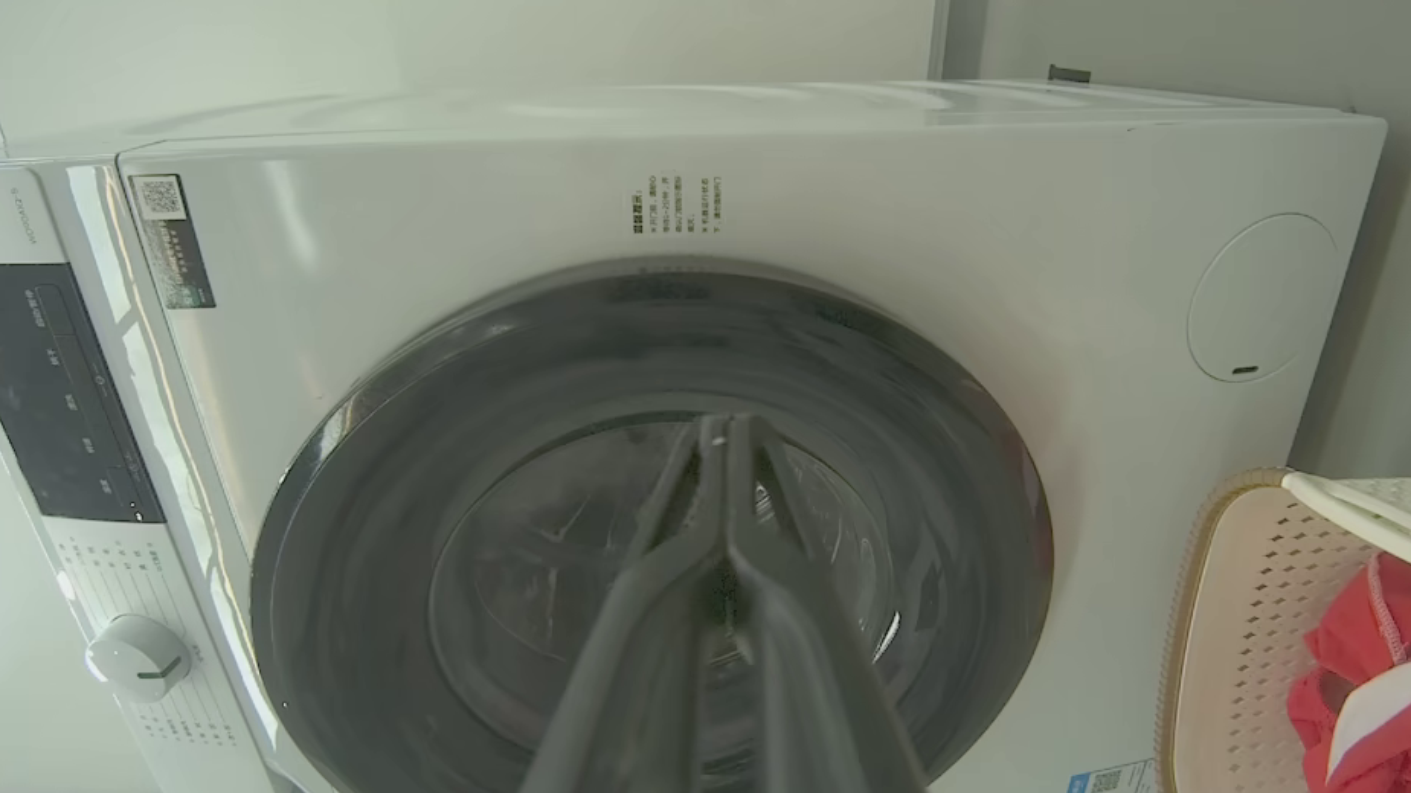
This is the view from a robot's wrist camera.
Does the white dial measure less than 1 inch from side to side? No.
